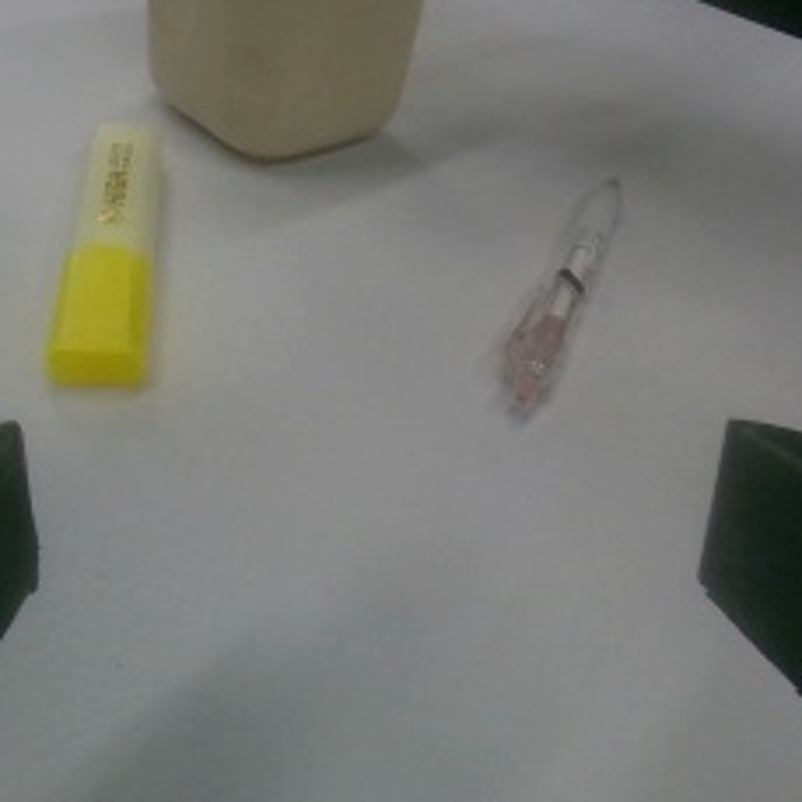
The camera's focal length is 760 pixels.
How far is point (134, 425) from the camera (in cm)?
18.4
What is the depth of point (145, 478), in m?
0.174
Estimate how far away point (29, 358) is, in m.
0.195
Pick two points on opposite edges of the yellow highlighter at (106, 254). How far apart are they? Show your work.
True span ≈ 2.2 cm
Edges: (71, 252), (151, 258)
Apparent span = √((151 - 71)² + (258 - 252)²) = 80 px
